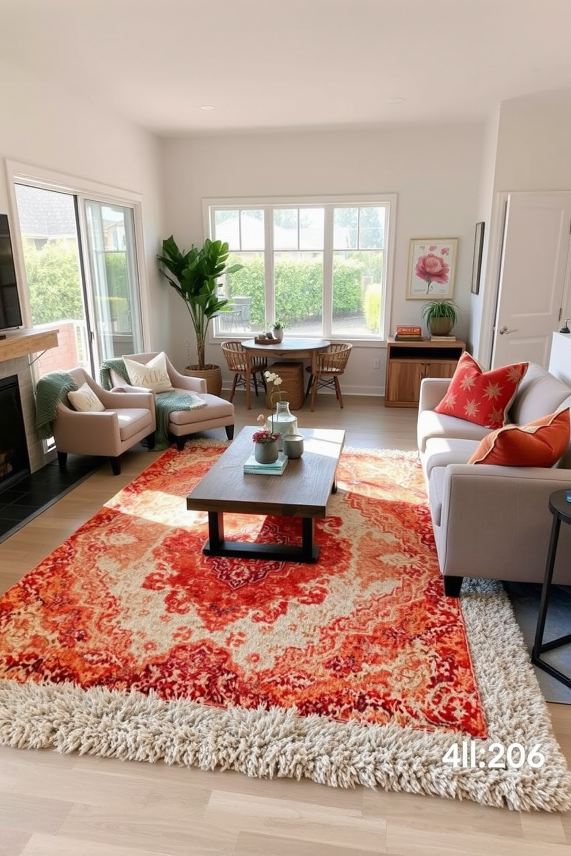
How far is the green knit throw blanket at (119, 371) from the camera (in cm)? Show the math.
Endpoints: (104, 361), (112, 388)
True size ≈ 25.4 cm
Apparent size = √((112 − 104)² + (388 − 361)²) = 28 px
Focal length ≈ 580 px
Distance = focal length × true size / apparent size = 580 × 25.4 / 28 = 526.1 cm
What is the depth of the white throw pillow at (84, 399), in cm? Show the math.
Endpoints: (83, 384), (103, 411)
True size ≈ 26.8 cm
Apparent size = √((103 − 83)² + (411 − 384)²) = 34 px
Distance = focal length × true size / apparent size = 580 × 26.8 / 34 = 457.2 cm
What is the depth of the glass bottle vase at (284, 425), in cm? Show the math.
Endpoints: (286, 401), (281, 450)
True size ≈ 31.5 cm
Apparent size = √((286 − 281)² + (450 − 401)²) = 49 px
Distance = focal length × true size / apparent size = 580 × 31.5 / 49 = 372.9 cm
